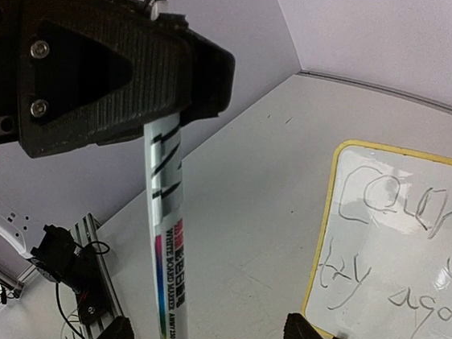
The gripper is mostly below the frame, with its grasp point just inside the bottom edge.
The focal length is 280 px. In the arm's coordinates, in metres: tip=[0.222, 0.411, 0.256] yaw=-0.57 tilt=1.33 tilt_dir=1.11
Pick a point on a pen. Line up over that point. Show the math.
Pen: pixel (165, 261)
Where the gripper would land: (214, 326)
Gap right in the picture ≈ 0.001 m
Gap up in the picture ≈ 0.008 m
Picture right, in the arm's axes = (cos(yaw), sin(yaw)) = (cos(-0.57), sin(-0.57)) = (0.842, -0.540)
Picture up, in the arm's axes = (-sin(yaw), cos(yaw)) = (0.540, 0.842)
Move = gap right * picture right + gap up * picture up = 0.001 * (0.842, -0.540) + 0.008 * (0.540, 0.842) = (0.005, 0.006) m
Target = tip + move = (0.222, 0.411) + (0.005, 0.006) = (0.227, 0.417) m
Length of the move = sqrt(0.005^2 + 0.006^2) = 0.008 m
Lined up already (within 0.02 m)? 0.008 < 0.02, so yes
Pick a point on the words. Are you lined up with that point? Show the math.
Words: pixel (421, 207)
Where the gripper would land: (214, 326)
Gap right in the picture ≈ 0.145 m
Gap up in the picture ≈ 0.089 m
Picture right, in the arm's axes = (cos(yaw), sin(yaw)) = (cos(-0.57), sin(-0.57)) = (0.842, -0.540)
Picture up, in the arm's axes = (-sin(yaw), cos(yaw)) = (0.540, 0.842)
Move = gap right * picture right + gap up * picture up = 0.145 * (0.842, -0.540) + 0.089 * (0.540, 0.842) = (0.170, -0.003) m
Target = tip + move = (0.222, 0.411) + (0.170, -0.003) = (0.392, 0.408) m
Length of the move = sqrt(0.170^2 + (-0.003)^2) = 0.170 m
Lined up (within 0.02 m)? 0.170 >= 0.02, so no
